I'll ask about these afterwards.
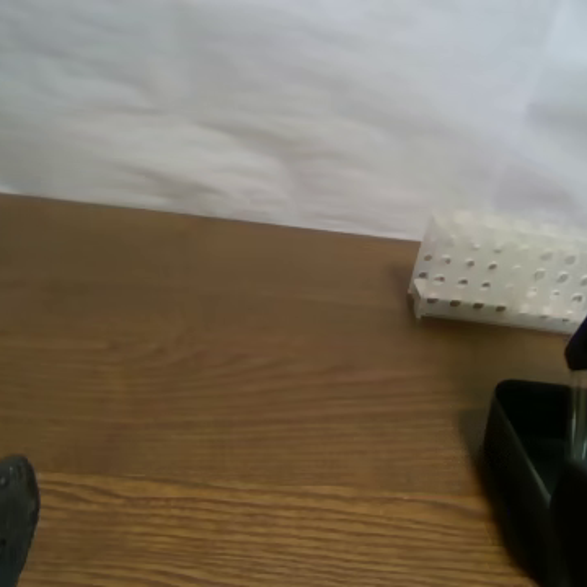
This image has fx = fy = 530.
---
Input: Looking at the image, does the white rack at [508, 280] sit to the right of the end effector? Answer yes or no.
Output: yes
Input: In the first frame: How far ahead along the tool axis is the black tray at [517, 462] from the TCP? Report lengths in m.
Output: 0.167 m
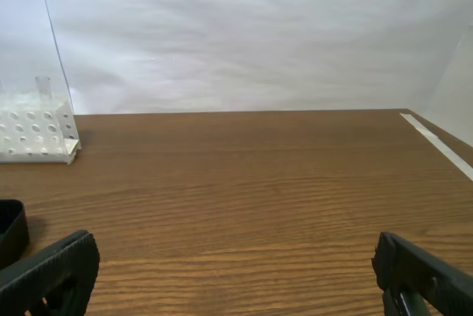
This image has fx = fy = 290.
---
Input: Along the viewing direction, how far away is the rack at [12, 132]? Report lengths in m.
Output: 0.405 m
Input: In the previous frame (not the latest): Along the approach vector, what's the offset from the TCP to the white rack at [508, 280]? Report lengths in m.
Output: 0.375 m
